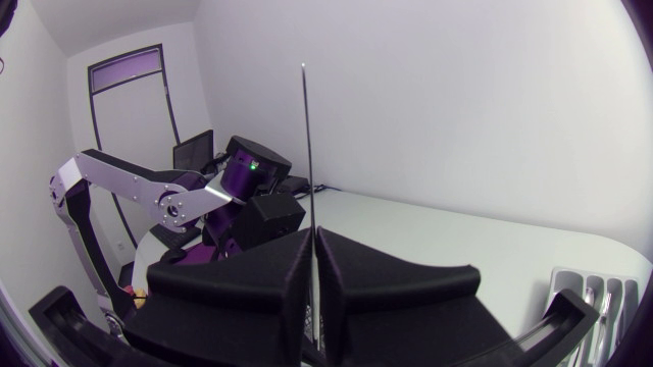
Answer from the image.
Q: I need to know which of the spot at x=190, y=12 and the spot at x=187, y=177 is farther from the camera.
A: spot at x=190, y=12
Q: Tell me the distance from the viewpoint to the spot at x=433, y=220. (Unit: millimeters) Digits only.
A: 645
Q: How far off is the spot at x=190, y=12 from the spot at x=433, y=220? (Unit: millimeters) Digits only.
A: 3096
Q: For this image, is the spot at x=355, y=22 less than 1000 millimeters away from the camera?
A: Yes.
Q: How far back from the lens is the spot at x=273, y=143? (Unit: millimeters) Digits only.
A: 1446
Q: closest to cam between the spot at x=266, y=51 and the spot at x=186, y=97?
A: spot at x=266, y=51
